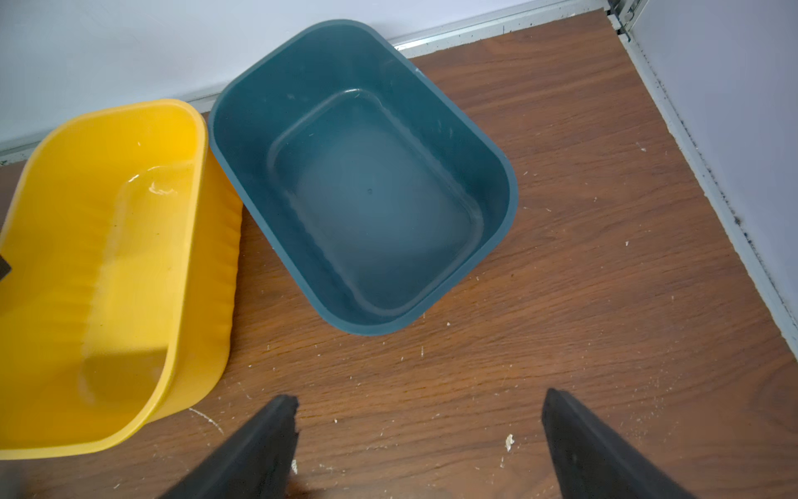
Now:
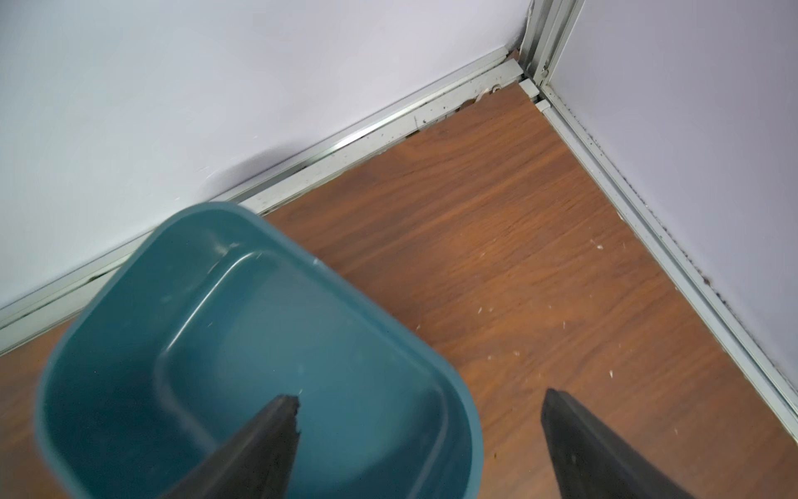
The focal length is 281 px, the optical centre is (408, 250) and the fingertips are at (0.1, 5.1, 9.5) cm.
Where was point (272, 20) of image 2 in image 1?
out of view
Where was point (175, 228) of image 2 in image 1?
[318, 33]
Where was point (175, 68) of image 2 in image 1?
out of view
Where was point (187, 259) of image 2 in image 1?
[314, 68]
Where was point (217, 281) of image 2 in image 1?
[324, 102]
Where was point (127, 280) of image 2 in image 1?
[275, 62]
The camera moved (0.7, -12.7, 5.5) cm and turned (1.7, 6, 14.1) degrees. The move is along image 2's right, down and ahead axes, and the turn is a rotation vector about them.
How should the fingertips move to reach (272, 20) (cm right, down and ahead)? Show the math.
Same point in image 1: out of view, so can't triangulate
Estimated depth ≈ 17.6 cm
Right of the camera ≈ -8.6 cm
Down from the camera ≈ -13.5 cm
From the fingertips = (right, down, depth) - fingertips = (-8.6, -13.5, 17.6) - (0.1, 5.1, 9.5) = (-8.7, -18.6, 8.1) cm
Is that point where the fingertips would close? no
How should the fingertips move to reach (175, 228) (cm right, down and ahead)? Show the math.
Same point in image 1: (318, 33)
Lens distortion: small, but non-square pixels can throw off triangulation
Estimated depth ≈ 17.5 cm
Right of the camera = (x - centre x) · depth / focal length = (175 - 408) · 17.5 / 281 = -14.5 cm
Down from the camera = (y - centre y) · depth / focal length = (228 - 250) · 17.5 / 281 = -1.4 cm
From the fingertips = (right, down, depth) - fingertips = (-14.5, -1.4, 17.5) - (0.1, 5.1, 9.5) = (-14.6, -6.5, 8.0) cm
Is that point where the fingertips would close? no
